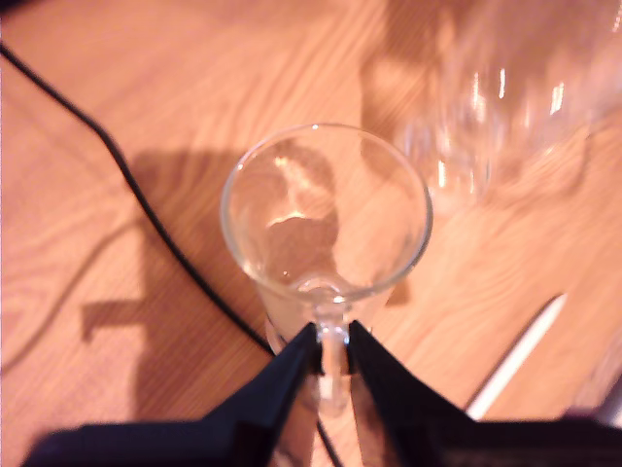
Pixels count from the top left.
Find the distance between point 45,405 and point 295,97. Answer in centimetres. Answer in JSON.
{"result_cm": 23}
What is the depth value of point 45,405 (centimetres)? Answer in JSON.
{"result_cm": 24}
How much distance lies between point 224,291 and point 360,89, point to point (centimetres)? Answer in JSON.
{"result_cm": 16}
